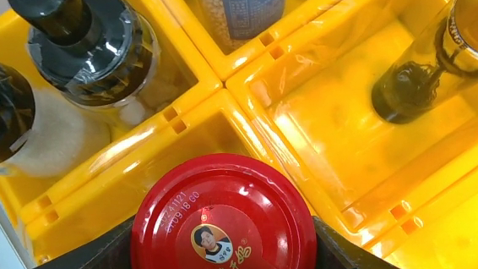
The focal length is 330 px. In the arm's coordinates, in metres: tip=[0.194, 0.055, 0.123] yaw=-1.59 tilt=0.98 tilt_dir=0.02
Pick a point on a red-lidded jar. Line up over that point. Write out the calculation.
Red-lidded jar: pixel (224, 244)
Spot straight below the gripper: (227, 223)
Offset right in the picture: about 0.003 m
Offset up in the picture: about -0.006 m
Picture right, in the arm's axes = (cos(yaw), sin(yaw)) = (cos(-1.59), sin(-1.59)) = (-0.019, -1.000)
Picture up, in the arm's axes = (-sin(yaw), cos(yaw)) = (1.000, -0.019)
Move = offset right * picture right + offset up * picture up = 0.003 * (-0.019, -1.000) + (-0.006) * (1.000, -0.019) = (-0.006, -0.003) m
Target = tip + move = (0.194, 0.055) + (-0.006, -0.003) = (0.188, 0.052) m
Length of the move = sqrt((-0.006)^2 + (-0.003)^2) = 0.007 m
Lined up before moving (within 0.02 m)? 0.007 < 0.02, so yes
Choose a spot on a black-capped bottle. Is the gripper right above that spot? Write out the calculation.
Black-capped bottle: pixel (94, 48)
Spot straight below the gripper: (227, 223)
Offset right in the picture: about -0.063 m
Offset up in the picture: about 0.083 m
Picture right, in the arm's axes = (cos(yaw), sin(yaw)) = (cos(-1.59), sin(-1.59)) = (-0.019, -1.000)
Picture up, in the arm's axes = (-sin(yaw), cos(yaw)) = (1.000, -0.019)
Move = offset right * picture right + offset up * picture up = -0.063 * (-0.019, -1.000) + 0.083 * (1.000, -0.019) = (0.084, 0.061) m
Target = tip + move = (0.194, 0.055) + (0.084, 0.061) = (0.278, 0.116) m
Length of the move = sqrt(0.084^2 + 0.061^2) = 0.104 m
Lined up (within 0.02 m)? 0.104 >= 0.02, so no
